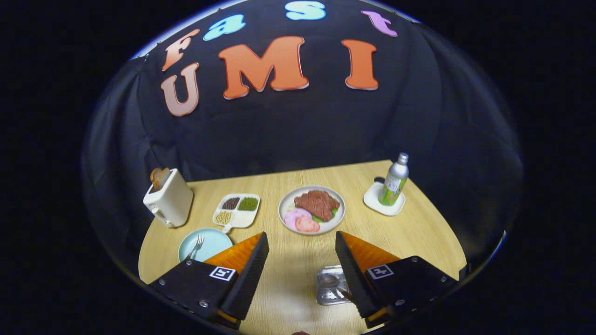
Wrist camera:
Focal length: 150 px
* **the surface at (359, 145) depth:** 68.4 centimetres
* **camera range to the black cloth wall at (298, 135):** 65.8 centimetres
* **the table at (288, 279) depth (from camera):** 27.5 centimetres
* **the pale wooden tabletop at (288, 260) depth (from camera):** 32.5 centimetres
